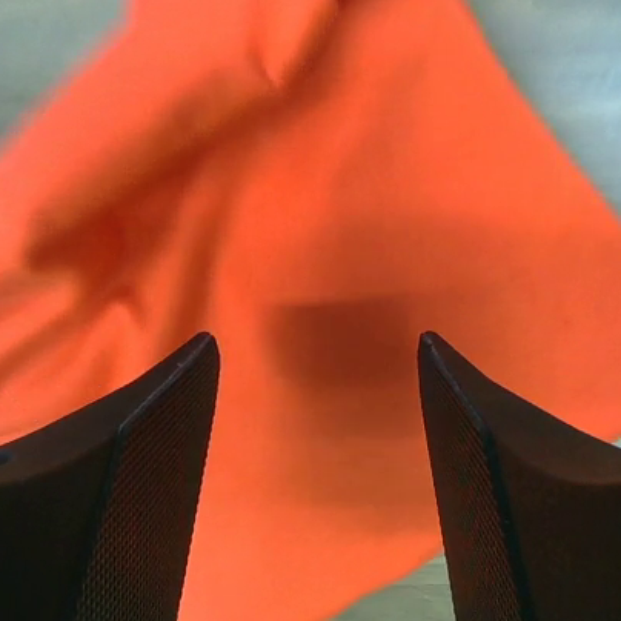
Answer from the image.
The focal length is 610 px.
measured fingertip distance to the orange cloth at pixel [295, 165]: 2.7 inches
